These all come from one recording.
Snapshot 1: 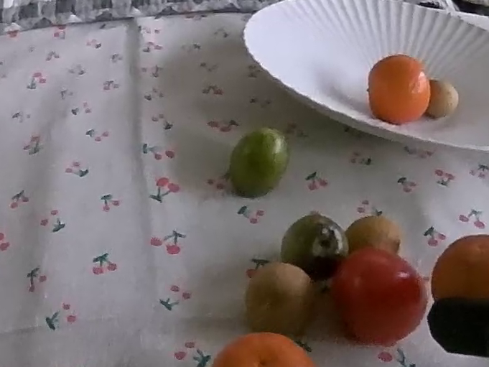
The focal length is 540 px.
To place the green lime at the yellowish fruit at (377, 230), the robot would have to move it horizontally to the right in the image.
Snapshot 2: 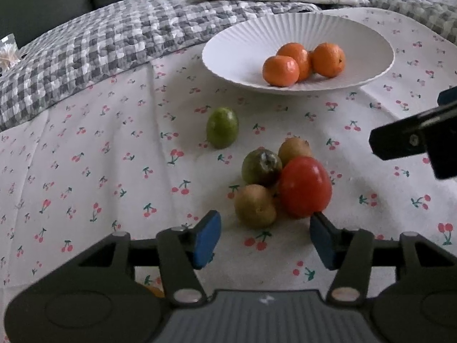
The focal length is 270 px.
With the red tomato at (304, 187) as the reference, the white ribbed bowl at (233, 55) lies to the left in the picture.
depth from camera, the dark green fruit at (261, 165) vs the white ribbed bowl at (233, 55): closer
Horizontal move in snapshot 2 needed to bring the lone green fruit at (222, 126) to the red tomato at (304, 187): right.
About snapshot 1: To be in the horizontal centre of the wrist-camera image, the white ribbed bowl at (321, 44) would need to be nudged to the left.
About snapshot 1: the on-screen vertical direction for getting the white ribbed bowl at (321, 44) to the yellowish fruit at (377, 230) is down
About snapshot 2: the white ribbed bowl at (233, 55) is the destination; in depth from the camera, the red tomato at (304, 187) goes farther
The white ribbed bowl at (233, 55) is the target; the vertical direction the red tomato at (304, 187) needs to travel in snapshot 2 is up.
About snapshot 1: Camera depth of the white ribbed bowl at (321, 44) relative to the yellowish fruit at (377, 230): farther.
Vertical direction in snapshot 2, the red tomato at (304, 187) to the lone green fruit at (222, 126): up.
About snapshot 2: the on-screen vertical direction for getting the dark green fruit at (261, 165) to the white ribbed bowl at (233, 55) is up
